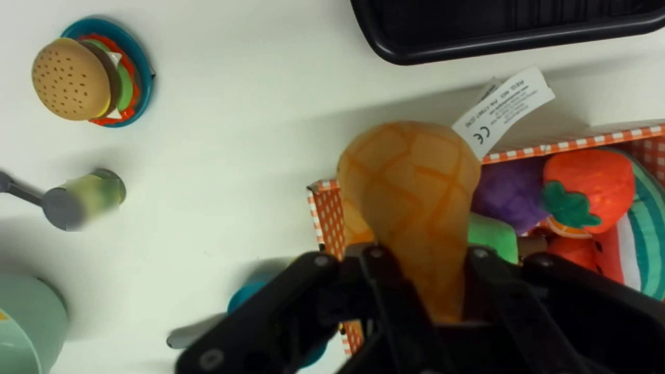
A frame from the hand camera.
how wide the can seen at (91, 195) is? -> About 4.3 centimeters.
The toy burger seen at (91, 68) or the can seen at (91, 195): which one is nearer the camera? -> The toy burger, by the look of it.
